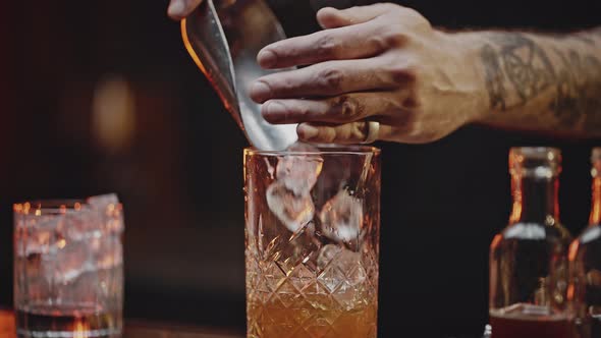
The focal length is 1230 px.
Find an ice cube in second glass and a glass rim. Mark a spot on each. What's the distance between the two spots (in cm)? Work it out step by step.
Ice cube in second glass: pixel (342, 217), depth ≈ 84.3 cm
Glass rim: pixel (320, 151), depth ≈ 86.2 cm
Difference across the image ≈ 4.8 cm
Depth difference = 86.2 - 84.3 = 1.9 cm
Total distance = sqrt(difference across the image^2 + depth difference^2) = sqrt(4.8^2 + 1.9^2) = 5.2 cm
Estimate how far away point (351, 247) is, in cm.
85.0
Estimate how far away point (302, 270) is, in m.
0.851
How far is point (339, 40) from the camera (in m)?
1.016
